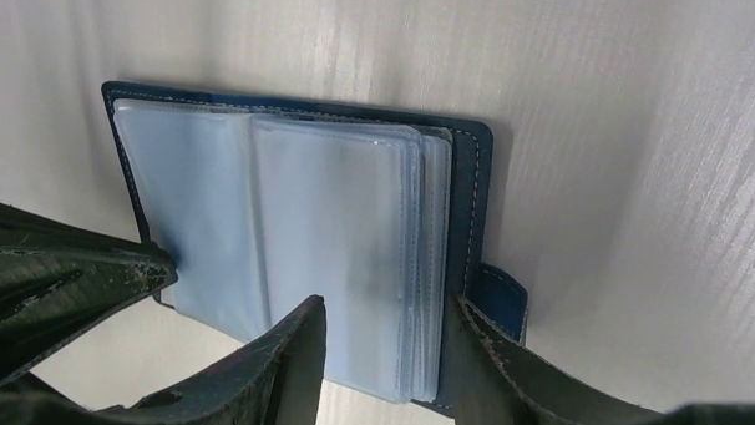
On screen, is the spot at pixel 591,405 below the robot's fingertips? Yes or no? yes
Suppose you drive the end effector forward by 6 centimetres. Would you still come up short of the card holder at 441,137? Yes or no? no
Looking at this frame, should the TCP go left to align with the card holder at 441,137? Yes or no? no
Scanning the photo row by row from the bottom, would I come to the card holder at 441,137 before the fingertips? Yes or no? no
